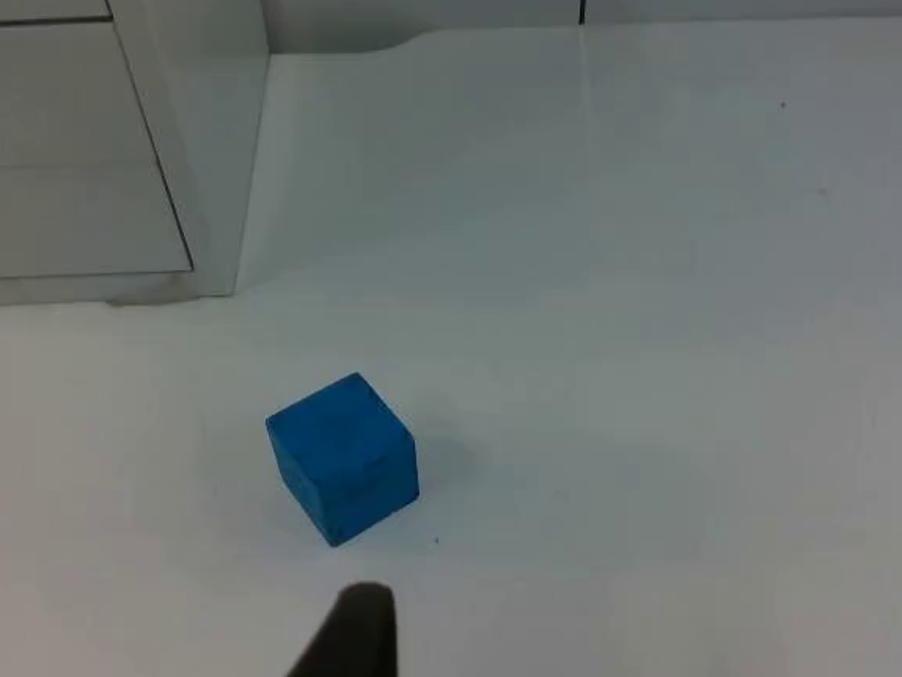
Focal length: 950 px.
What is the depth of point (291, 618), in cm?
42.3
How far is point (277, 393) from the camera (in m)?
0.505
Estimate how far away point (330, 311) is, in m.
0.542
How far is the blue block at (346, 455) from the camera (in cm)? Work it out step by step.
True size ≈ 6.7 cm
Endpoints: (310, 395), (384, 517)
Size in pixels = √((384 − 310)² + (517 − 395)²) = 143 px
Distance = focal length × true size / size in pixels = 950 × 6.7 / 143 = 44.5 cm
